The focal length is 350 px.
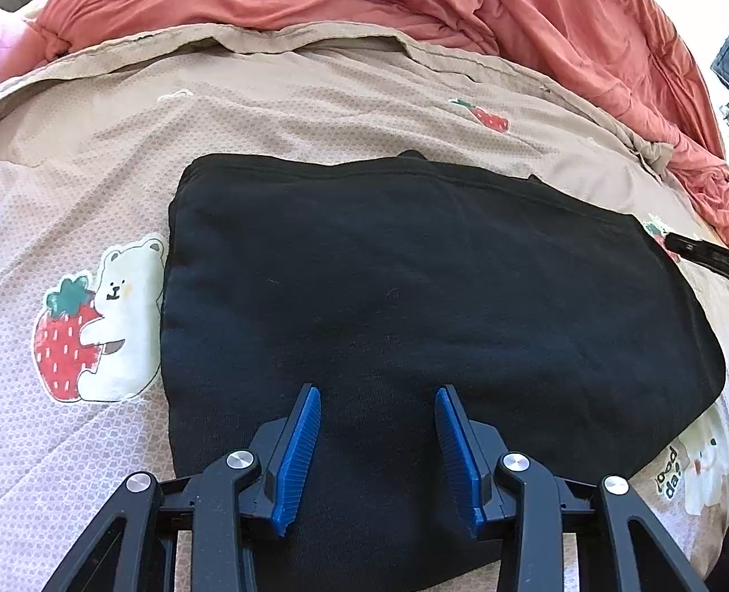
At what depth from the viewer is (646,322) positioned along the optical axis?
194mm

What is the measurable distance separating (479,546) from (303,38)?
47.2cm

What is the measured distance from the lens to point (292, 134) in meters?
0.23

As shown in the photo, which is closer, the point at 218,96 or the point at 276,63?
the point at 218,96

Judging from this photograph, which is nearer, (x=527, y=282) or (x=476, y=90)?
(x=527, y=282)

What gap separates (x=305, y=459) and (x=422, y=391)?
51mm

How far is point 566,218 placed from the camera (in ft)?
0.79

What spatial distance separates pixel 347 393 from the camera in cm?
12.0

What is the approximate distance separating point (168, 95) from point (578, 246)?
0.36 meters

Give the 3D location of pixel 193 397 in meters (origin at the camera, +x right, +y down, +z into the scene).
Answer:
(-0.057, 0.033, 0.102)

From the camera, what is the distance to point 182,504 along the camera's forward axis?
0.205ft

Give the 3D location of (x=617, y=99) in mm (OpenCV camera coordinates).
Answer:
(484, -392, 459)

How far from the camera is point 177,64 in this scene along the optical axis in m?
0.26

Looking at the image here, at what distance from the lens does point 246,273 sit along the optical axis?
0.14 m

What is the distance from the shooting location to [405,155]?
9.59 inches

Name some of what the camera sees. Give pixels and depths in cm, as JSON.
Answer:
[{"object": "black garment", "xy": [420, 314], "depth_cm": 14.3}, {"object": "beige bedcover", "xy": [291, 117], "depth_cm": 23.5}]

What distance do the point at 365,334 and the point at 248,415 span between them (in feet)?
0.18

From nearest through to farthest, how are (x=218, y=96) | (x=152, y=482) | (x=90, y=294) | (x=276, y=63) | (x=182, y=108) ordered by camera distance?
1. (x=152, y=482)
2. (x=90, y=294)
3. (x=182, y=108)
4. (x=218, y=96)
5. (x=276, y=63)
